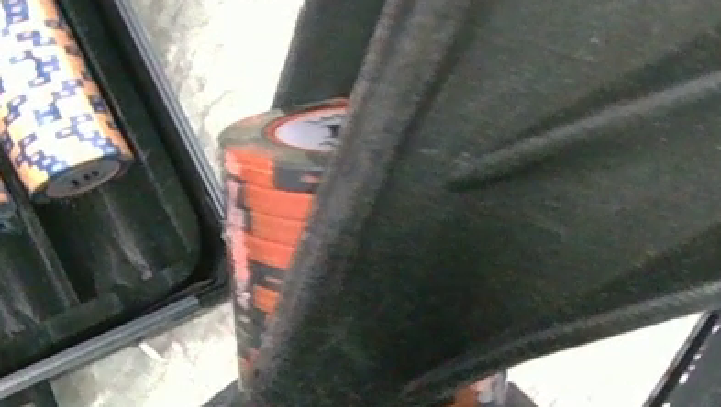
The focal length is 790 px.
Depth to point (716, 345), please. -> about 16.8 inches
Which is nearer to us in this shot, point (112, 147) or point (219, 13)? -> point (112, 147)
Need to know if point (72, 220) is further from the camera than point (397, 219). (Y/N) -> Y
